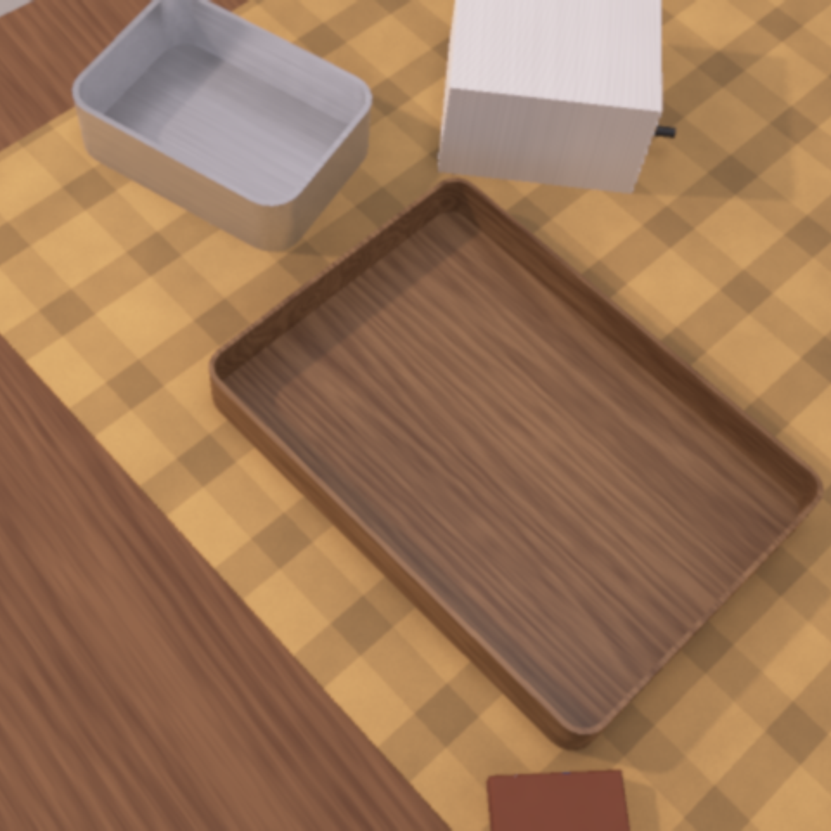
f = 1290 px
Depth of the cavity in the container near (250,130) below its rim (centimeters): 2.7
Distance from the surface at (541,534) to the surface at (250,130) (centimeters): 20.3
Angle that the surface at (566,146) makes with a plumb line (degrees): 0
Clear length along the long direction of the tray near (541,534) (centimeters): 17.7
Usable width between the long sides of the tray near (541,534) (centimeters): 12.4
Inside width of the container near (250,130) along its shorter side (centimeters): 6.7
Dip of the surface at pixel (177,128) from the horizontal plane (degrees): 0
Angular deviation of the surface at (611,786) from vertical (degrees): 89
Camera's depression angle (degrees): 62
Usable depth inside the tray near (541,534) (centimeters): 1.9
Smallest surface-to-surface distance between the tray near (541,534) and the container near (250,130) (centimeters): 2.6
